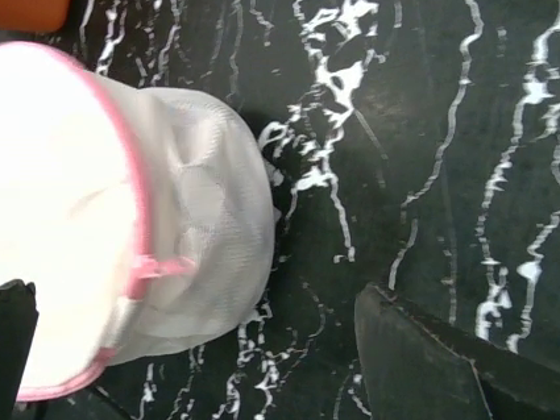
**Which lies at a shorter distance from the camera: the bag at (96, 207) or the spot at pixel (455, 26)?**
The bag at (96, 207).

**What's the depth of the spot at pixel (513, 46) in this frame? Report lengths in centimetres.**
23.9 centimetres.

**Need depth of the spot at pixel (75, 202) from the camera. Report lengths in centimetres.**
22.5 centimetres.

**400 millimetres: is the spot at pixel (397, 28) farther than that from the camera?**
No.

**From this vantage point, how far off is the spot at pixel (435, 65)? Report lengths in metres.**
0.259 metres.

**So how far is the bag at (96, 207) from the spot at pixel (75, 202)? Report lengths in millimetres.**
12 millimetres.

